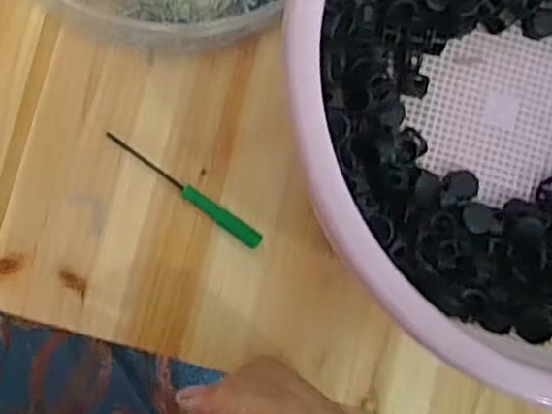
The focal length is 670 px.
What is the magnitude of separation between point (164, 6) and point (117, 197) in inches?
4.11

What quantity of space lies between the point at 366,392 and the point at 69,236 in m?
0.18

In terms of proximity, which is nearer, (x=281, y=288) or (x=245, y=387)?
(x=245, y=387)

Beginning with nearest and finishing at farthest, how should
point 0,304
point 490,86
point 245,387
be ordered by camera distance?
point 245,387 → point 0,304 → point 490,86

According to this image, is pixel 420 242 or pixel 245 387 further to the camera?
pixel 420 242

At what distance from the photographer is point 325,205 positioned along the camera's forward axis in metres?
0.27

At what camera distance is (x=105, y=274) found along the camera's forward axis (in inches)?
13.50

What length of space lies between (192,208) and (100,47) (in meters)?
0.10

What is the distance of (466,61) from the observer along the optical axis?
38.7cm

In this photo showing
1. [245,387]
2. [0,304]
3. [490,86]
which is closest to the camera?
[245,387]

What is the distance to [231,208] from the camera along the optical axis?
1.176 feet

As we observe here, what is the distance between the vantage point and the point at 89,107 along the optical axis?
34.7cm

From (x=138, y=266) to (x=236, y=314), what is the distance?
0.190ft

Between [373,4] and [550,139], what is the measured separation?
0.13 meters

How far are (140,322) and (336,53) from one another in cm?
16.8

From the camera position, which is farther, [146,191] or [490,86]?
[490,86]

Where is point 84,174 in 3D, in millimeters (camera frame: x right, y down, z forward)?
(-102, -17, 343)

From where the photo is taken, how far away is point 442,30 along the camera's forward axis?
37.1 centimetres

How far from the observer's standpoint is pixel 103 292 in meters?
0.34

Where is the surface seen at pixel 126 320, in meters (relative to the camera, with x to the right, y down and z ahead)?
(-0.079, 0.059, 0.344)

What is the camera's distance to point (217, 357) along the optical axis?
0.35 meters

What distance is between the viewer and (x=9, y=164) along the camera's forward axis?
337 mm

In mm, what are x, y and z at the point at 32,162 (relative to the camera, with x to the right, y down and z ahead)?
(-129, -24, 339)
